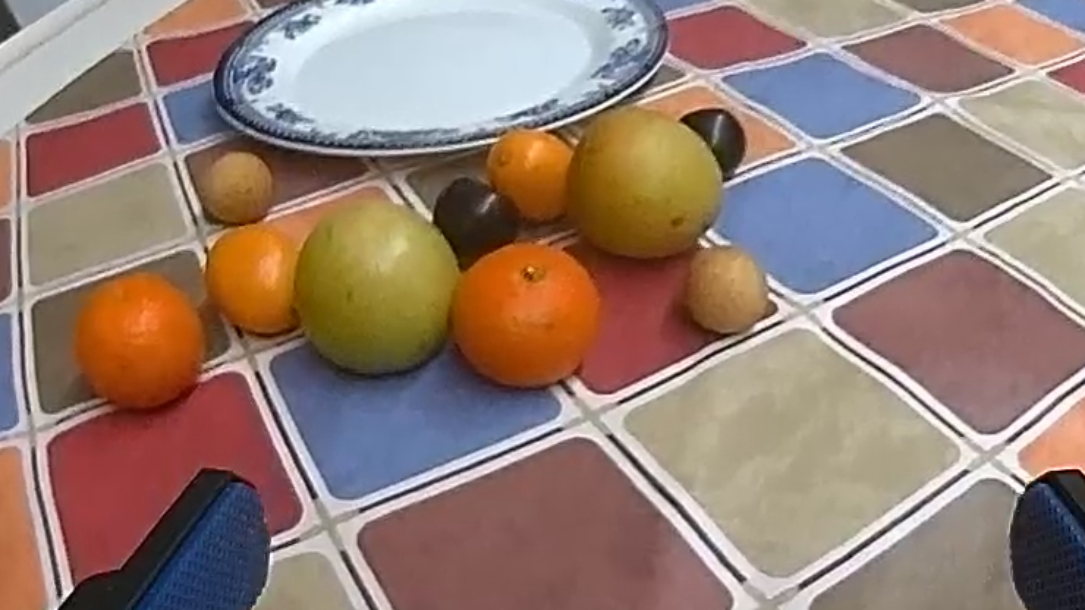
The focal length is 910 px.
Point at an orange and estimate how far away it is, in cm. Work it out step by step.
Pixel: (524, 320)
Edge pixels: (450, 315), (598, 315)
Span in pixels = 598 − 450 = 148 px
Real span ≈ 4.0 cm
Distance from the camera = focal length × real span ÷ span in pixels = 910 × 4.0 ÷ 148 = 24.6 cm
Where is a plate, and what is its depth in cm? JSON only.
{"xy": [434, 54], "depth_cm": 43.2}
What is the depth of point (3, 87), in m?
0.427
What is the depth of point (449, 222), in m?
0.286
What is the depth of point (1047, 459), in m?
0.222
